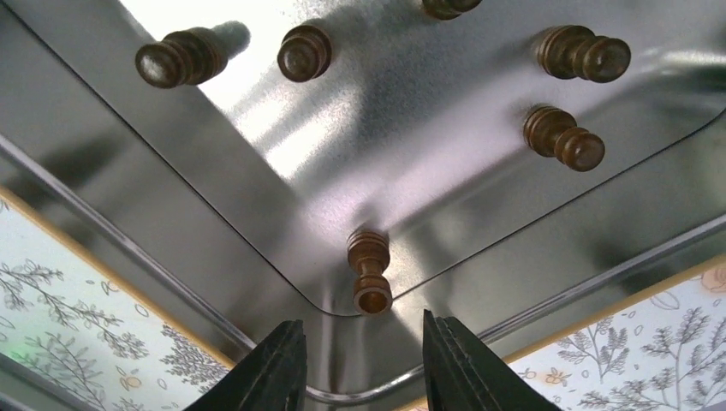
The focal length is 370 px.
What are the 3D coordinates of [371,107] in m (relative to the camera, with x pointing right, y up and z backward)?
(0.002, 0.034, -0.124)

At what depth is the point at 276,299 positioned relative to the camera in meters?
0.148

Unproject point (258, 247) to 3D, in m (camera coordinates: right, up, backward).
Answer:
(-0.043, -0.015, -0.148)

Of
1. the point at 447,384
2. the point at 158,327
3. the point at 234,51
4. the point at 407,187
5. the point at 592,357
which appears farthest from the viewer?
the point at 592,357

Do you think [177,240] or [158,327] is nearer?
[177,240]

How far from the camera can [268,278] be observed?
151 millimetres

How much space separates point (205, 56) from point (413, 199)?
84 mm

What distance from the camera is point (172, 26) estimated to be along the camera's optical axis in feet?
0.360

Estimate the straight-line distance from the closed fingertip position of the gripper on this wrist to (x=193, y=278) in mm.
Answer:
56

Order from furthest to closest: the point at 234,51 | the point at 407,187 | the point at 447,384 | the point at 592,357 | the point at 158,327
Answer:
the point at 592,357 → the point at 158,327 → the point at 407,187 → the point at 234,51 → the point at 447,384

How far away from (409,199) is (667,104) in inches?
3.75

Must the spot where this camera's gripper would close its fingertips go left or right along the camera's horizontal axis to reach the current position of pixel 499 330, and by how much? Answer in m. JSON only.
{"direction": "right", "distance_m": 0.041}

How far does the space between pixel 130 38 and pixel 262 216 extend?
70 millimetres

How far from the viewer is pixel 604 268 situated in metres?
0.112

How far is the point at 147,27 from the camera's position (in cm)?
10.9

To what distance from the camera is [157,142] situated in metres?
0.126

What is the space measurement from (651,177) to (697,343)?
0.392ft

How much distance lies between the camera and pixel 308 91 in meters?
0.120

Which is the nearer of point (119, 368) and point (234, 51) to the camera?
point (234, 51)

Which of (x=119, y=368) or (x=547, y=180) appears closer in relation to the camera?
(x=547, y=180)

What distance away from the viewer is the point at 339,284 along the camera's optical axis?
0.158m

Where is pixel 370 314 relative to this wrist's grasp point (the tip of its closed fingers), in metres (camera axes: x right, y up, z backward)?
(0.000, -0.003, -0.031)

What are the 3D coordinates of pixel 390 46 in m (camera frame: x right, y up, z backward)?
(0.008, 0.051, -0.115)

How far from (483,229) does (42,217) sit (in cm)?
13.7

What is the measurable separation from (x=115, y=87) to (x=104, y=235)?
0.178ft

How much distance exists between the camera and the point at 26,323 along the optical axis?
16.8cm

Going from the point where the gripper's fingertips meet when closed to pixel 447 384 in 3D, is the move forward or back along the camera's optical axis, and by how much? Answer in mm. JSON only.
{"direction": "back", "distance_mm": 21}
